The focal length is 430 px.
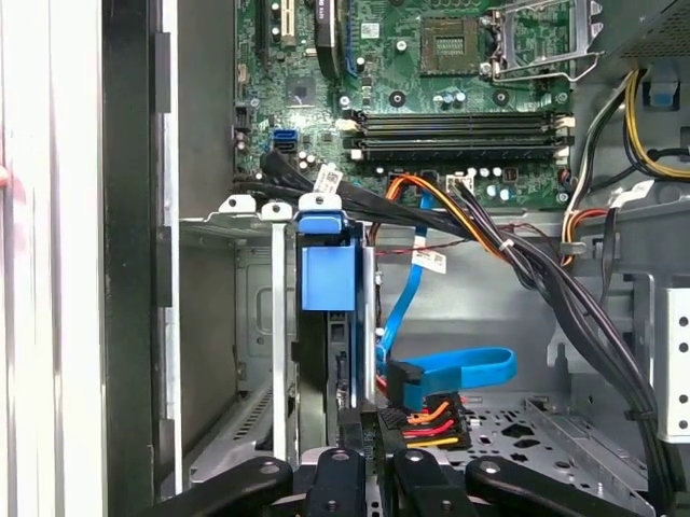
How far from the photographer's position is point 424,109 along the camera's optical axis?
0.314 meters

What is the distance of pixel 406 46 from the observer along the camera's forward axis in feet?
1.029

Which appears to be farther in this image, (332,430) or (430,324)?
(430,324)

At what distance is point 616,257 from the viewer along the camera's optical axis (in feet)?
0.841

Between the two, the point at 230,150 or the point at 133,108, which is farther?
the point at 230,150

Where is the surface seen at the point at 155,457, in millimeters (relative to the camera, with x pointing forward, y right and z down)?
(165, -73, 75)

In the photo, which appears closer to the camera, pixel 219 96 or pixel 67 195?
pixel 219 96

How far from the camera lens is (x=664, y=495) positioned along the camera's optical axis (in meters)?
0.183

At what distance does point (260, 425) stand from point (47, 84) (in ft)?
1.068

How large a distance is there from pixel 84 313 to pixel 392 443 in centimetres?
31.0

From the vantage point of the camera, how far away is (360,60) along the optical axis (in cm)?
30.4

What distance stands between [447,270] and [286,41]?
21.0cm

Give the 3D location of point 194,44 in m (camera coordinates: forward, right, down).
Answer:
(0.237, -0.083, -0.123)

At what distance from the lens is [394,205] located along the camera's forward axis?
0.248 metres

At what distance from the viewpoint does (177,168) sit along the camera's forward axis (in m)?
0.169

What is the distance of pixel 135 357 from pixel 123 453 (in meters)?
0.038

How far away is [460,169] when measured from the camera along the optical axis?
0.307m

